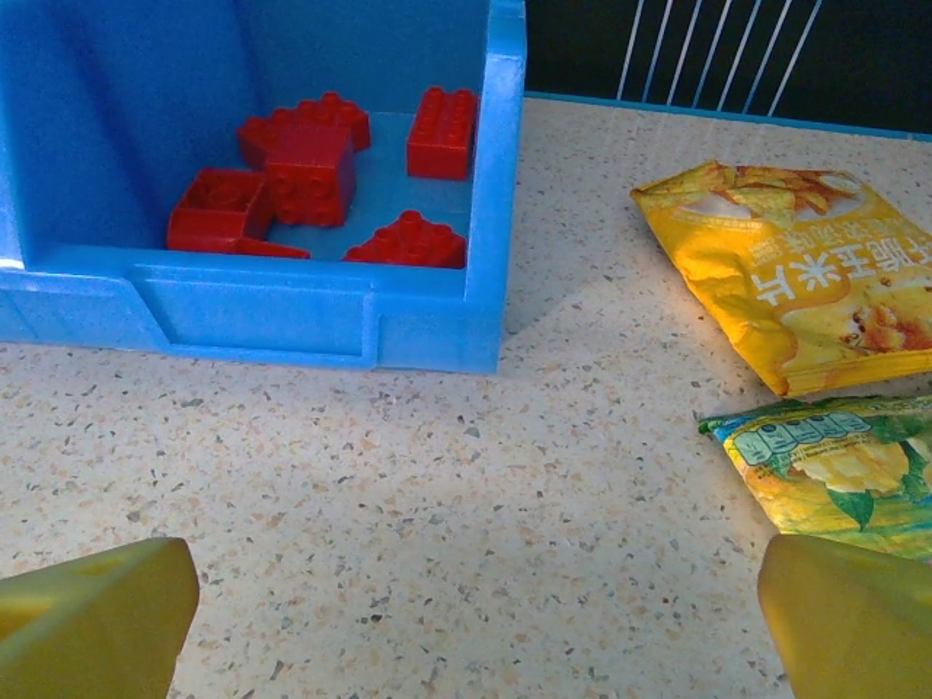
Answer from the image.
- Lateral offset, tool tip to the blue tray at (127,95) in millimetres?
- left: 127 mm
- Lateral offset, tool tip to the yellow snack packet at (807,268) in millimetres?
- right: 140 mm
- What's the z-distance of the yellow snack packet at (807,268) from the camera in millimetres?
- 236 mm
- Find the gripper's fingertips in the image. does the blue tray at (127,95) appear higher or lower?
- higher
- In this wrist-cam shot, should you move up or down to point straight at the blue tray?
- up
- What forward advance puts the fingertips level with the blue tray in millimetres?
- 159 mm
